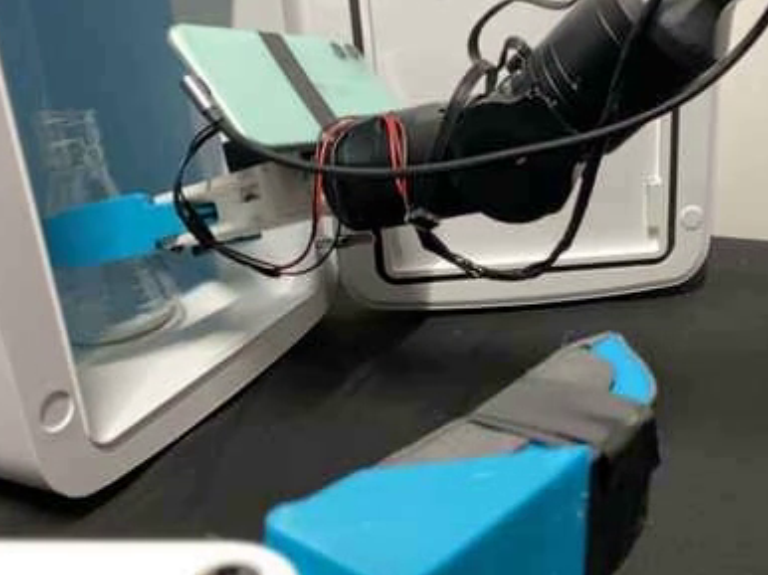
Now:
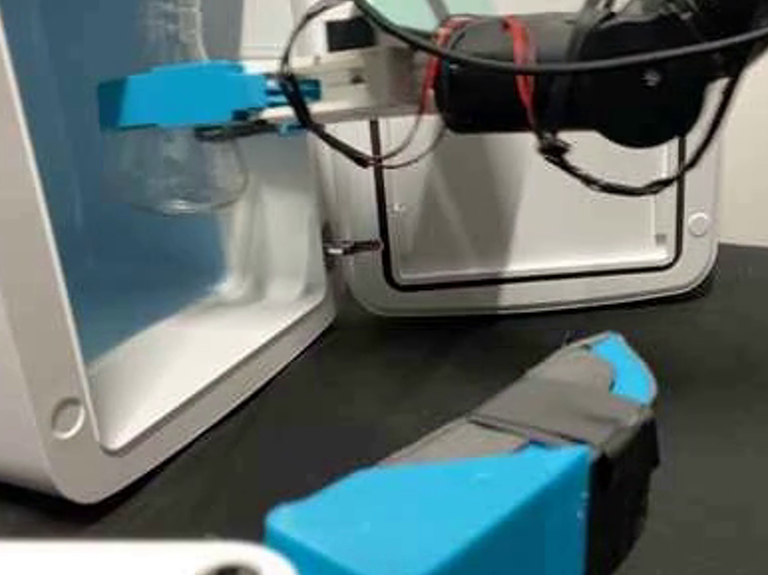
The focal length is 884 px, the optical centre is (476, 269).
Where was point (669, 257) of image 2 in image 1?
[662, 250]
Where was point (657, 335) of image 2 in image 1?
[655, 332]
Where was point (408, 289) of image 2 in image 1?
[401, 282]
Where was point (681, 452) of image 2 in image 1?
[680, 449]
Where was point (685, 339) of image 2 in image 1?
[682, 334]
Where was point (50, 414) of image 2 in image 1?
[39, 409]
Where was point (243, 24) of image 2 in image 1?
[234, 17]
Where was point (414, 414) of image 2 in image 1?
[407, 408]
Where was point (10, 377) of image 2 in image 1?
out of view
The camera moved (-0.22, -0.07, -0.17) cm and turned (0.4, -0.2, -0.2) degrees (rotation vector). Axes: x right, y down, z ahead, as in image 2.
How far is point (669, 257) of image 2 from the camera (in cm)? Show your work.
In image 1: (662, 250)
Lens distortion: small
Without the rotation = (662, 250) rotated by (-0.4, 0.2, 0.2) degrees = (665, 257)
Disparity in x = 665 - 669 = -4 px, too small to triangulate
Depth by eye ≈ 62.6 cm
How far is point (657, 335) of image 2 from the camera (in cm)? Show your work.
In image 1: (655, 332)
Lens distortion: small
Without the rotation = (655, 332) rotated by (-0.4, 0.2, 0.2) degrees = (658, 339)
Disparity in y = 339 - 335 = 4 px, too small to triangulate
Depth by eye ≈ 59.1 cm
